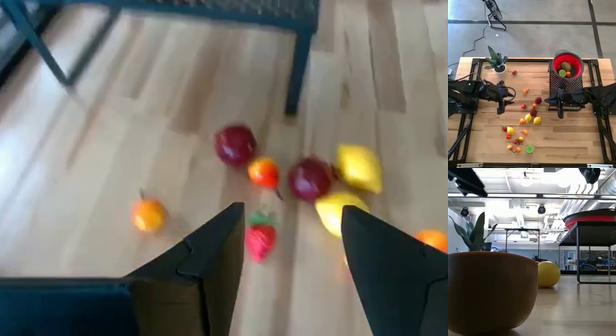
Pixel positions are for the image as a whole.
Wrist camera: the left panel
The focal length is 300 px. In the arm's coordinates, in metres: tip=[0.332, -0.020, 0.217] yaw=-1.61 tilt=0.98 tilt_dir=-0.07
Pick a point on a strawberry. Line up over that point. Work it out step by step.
Strawberry: at (260, 240)
Where the gripper would land: (267, 323)
Error right in the picture ≈ -0.009 m
Error up in the picture ≈ 0.068 m
Picture right, in the arm's axes = (cos(yaw), sin(yaw)) = (cos(-1.61), sin(-1.61)) = (-0.039, -0.999)
Picture up, in the arm's axes = (-sin(yaw), cos(yaw)) = (0.999, -0.039)
Move = error right · picture right + error up · picture up = -0.009 · (-0.039, -0.999) + 0.068 · (0.999, -0.039) = (0.068, 0.006) m
Goal = tip + move = (0.332, -0.020) + (0.068, 0.006) = (0.400, -0.014) m
Distance to move = √(0.068² + 0.006²) = 0.068 m
Lined up before moving (within 0.02 m)? 0.068 ≥ 0.02, so no
